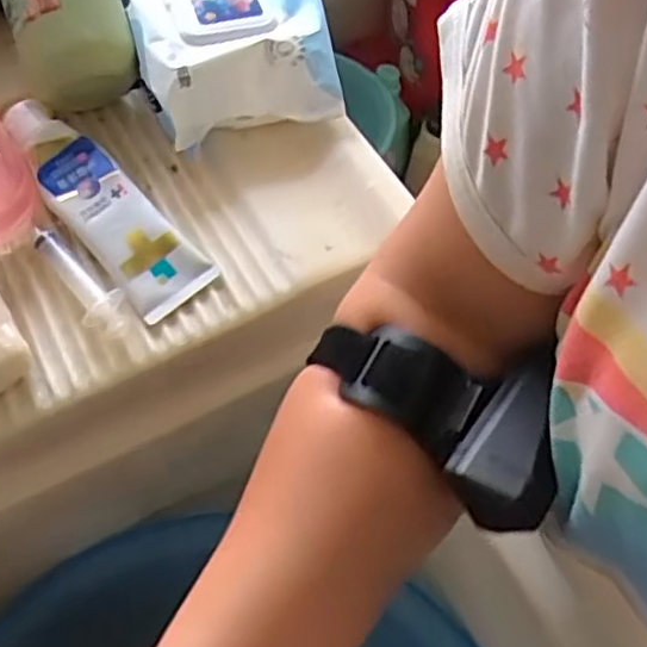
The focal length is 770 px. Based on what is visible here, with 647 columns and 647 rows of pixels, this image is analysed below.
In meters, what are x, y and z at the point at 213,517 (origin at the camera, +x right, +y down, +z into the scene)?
(-0.070, 0.123, 0.494)

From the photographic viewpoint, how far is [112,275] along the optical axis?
1.370ft

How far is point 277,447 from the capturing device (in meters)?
0.318

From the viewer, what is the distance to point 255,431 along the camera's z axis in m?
0.490

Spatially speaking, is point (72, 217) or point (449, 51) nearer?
point (449, 51)

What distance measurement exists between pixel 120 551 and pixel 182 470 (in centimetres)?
6.5

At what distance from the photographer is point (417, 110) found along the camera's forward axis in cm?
160.6

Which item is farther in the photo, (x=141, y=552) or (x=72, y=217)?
(x=141, y=552)

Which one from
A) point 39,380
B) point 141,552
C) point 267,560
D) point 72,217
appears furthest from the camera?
point 141,552

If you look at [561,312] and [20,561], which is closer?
[561,312]

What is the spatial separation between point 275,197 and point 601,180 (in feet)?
0.747

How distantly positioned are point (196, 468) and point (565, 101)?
32.8cm

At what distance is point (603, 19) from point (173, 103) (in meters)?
0.266

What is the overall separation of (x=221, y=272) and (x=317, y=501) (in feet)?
0.544

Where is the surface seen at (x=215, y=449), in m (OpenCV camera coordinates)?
(-0.068, 0.078, 0.479)

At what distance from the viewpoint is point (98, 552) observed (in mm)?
480

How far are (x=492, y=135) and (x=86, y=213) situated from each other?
0.248 metres

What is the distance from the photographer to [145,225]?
420 millimetres

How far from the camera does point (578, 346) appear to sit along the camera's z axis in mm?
258

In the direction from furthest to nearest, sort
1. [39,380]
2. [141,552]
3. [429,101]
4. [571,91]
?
[429,101] → [141,552] → [39,380] → [571,91]

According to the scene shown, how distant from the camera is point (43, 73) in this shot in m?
0.433

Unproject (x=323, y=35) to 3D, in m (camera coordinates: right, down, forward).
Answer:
(0.000, -0.176, 0.457)

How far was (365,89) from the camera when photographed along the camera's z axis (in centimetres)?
140.5
